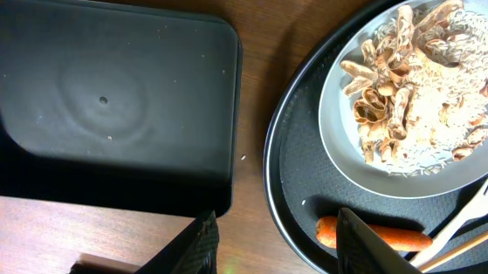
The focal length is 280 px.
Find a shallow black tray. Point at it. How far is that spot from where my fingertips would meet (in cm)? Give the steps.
Where the fingertips would meet: pixel (276, 224), depth ≈ 9.5 cm
Shallow black tray: pixel (113, 97), depth ≈ 26.6 cm
Forward = object depth - fingertip depth = 26.6 - 9.5 = 17.1 cm
Right of the fingertips ≈ -15.6 cm
Down from the fingertips ≈ -5.9 cm
Straight-line distance = √(forward² + right² + down²) = √(17.1² + (-15.6)² + (-5.9)²) = 23.9 cm
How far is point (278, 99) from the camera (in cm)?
26.5
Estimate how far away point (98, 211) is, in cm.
32.8
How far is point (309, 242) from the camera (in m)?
0.328
